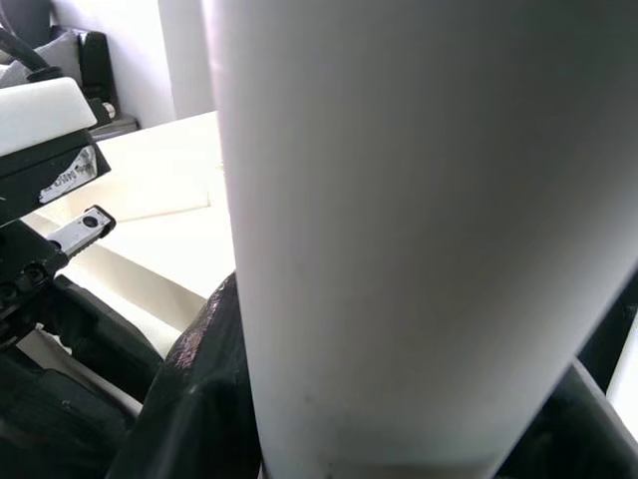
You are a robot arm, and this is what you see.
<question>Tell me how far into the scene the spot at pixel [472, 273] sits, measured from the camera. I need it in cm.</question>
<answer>5.0 centimetres</answer>
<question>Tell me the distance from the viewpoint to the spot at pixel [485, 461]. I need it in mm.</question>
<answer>61 millimetres</answer>
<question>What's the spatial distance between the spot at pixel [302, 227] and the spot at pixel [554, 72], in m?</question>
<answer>0.032 metres</answer>
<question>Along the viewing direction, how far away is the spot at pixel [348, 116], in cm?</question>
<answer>4.5 centimetres</answer>
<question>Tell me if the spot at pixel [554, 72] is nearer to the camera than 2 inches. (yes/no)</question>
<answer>yes</answer>
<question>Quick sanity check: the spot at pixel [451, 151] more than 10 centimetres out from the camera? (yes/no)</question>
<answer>no</answer>
